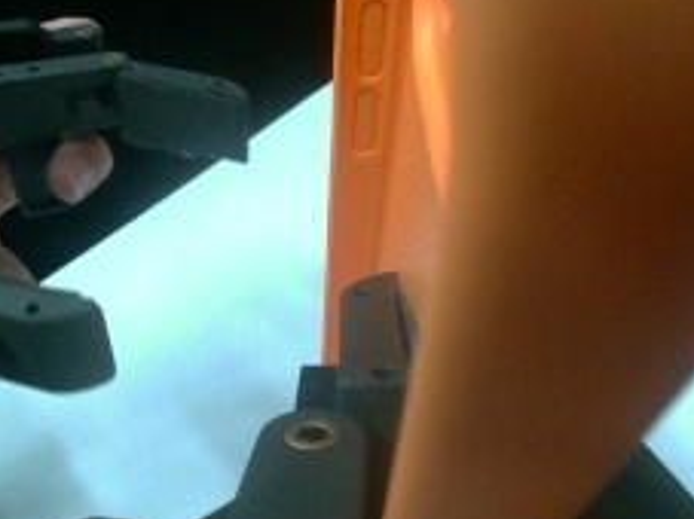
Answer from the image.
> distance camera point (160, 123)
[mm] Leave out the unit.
197
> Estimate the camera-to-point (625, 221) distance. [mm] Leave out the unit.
36
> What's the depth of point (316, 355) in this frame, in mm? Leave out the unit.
364
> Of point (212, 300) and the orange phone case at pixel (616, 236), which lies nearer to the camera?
orange phone case at pixel (616, 236)
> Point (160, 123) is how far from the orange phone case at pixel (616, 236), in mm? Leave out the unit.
178
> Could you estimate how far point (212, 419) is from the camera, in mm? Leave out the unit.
355
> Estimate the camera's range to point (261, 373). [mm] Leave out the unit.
370
